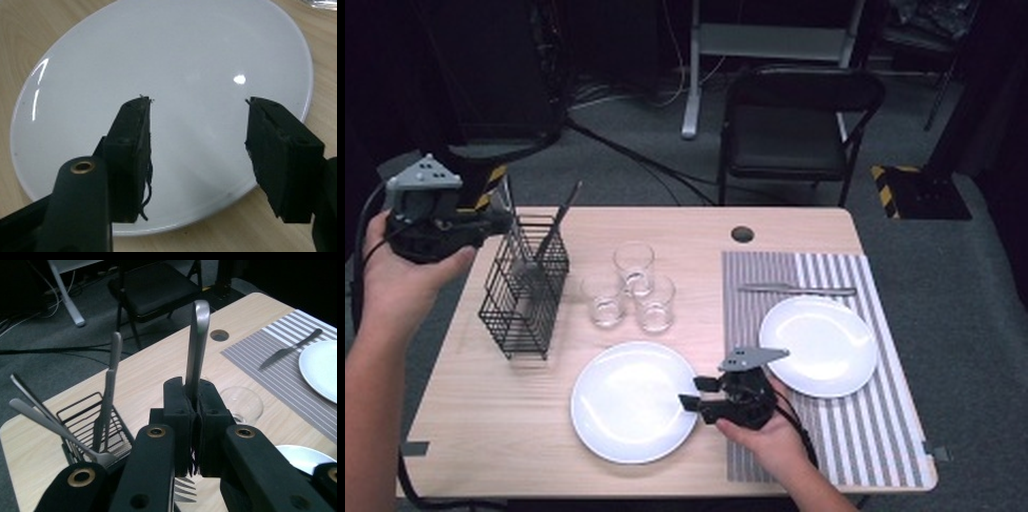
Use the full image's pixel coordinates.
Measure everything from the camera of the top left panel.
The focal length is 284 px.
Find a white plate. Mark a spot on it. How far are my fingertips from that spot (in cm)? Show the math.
Where the fingertips would meet: at (196, 121), depth ~ 11.2 cm
White plate: at (159, 67), depth ~ 21.7 cm
Forward = object depth - fingertip depth = 21.7 - 11.2 = 10.5 cm
Right of the fingertips ~ -2.0 cm
Down from the fingertips ~ -3.4 cm
Total distance = sqrt(forward**2 + right**2 + down**2) = sqrt(10.5**2 + (-2.0)**2 + (-3.4)**2) = 11.2 cm
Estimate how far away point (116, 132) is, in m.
0.08
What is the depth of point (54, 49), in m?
0.24
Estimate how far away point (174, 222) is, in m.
0.13
